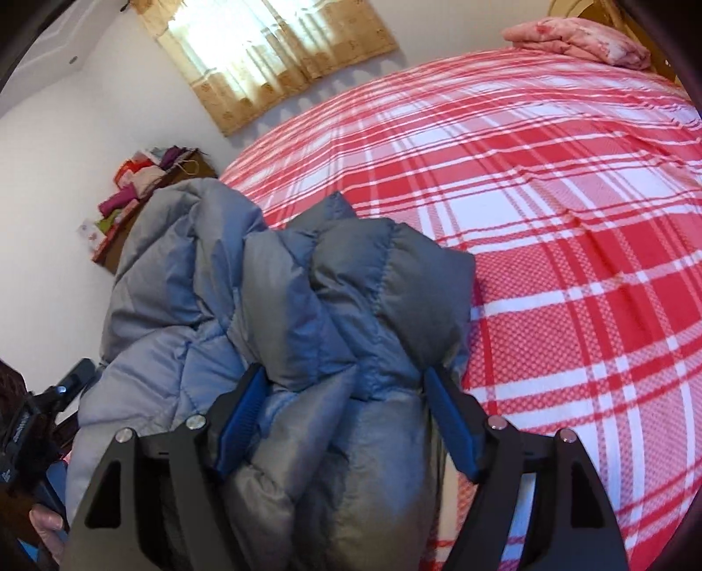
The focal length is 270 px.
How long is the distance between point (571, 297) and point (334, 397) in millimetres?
128

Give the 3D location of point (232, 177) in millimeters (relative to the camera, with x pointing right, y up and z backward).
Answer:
(-339, 378, -722)

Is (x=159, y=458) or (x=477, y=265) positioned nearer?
(x=159, y=458)

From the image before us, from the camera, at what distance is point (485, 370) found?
0.361 ft

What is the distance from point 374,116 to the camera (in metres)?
0.445

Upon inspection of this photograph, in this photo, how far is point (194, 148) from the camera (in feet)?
5.805

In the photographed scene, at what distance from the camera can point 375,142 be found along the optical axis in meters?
0.338

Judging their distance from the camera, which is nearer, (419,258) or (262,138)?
(419,258)

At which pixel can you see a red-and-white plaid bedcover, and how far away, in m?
[549,246], 0.126 m

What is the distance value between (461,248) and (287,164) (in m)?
0.441

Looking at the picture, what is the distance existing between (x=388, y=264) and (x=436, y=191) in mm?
135

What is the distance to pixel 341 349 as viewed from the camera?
0.107m

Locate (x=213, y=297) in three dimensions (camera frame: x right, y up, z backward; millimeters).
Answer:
(-71, 2, -137)

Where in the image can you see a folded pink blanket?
(579, 41)

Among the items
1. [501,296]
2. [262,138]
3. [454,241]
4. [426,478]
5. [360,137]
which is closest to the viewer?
[426,478]

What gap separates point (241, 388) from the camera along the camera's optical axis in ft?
0.315

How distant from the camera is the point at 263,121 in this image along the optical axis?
5.456 feet

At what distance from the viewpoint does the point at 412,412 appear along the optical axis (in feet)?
0.344

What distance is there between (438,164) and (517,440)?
0.249 m
